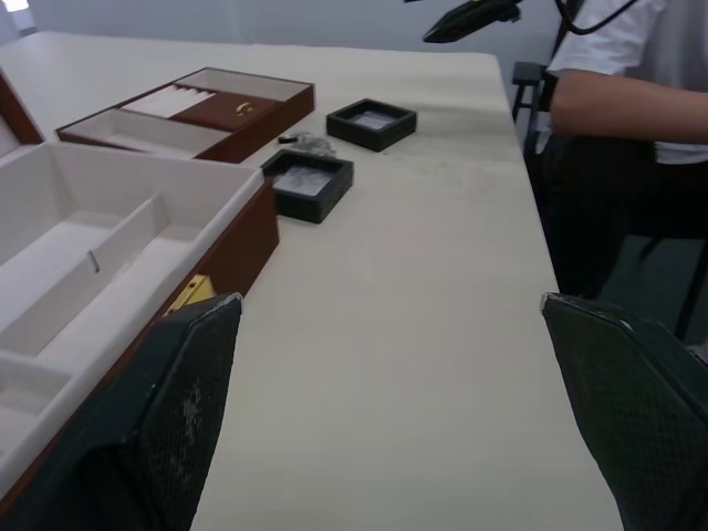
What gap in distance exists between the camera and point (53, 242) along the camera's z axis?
11.71 inches

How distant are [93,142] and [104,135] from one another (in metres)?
0.05

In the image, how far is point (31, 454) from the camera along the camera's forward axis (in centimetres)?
13.7

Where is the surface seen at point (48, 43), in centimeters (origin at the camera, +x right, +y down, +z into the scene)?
(-54.9, -39.8, 77.5)

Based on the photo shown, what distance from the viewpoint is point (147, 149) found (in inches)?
16.27

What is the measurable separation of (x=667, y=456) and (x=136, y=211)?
0.29m

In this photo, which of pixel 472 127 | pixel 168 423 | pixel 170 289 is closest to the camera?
pixel 168 423

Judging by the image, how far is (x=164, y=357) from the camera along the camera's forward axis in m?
0.07

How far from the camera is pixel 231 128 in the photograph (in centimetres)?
38.7

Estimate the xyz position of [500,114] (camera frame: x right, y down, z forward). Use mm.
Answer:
(170, -173, 500)

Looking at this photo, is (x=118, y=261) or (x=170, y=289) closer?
(x=170, y=289)

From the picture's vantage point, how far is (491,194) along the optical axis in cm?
36.2

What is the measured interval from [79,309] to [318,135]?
286 millimetres

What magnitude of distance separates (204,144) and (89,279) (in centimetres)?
18.9

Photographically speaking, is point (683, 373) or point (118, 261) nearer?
point (683, 373)

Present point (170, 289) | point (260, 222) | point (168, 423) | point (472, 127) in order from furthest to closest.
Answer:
point (472, 127) → point (260, 222) → point (170, 289) → point (168, 423)

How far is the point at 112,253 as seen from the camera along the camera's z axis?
265 millimetres

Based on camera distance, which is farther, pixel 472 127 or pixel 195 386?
pixel 472 127

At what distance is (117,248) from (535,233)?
0.28 meters

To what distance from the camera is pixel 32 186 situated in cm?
29.3

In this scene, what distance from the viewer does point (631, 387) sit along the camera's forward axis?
0.07 m

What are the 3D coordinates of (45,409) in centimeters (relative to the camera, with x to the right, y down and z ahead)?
(-10.2, 4.8, 14.3)

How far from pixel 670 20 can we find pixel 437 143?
43.8 cm
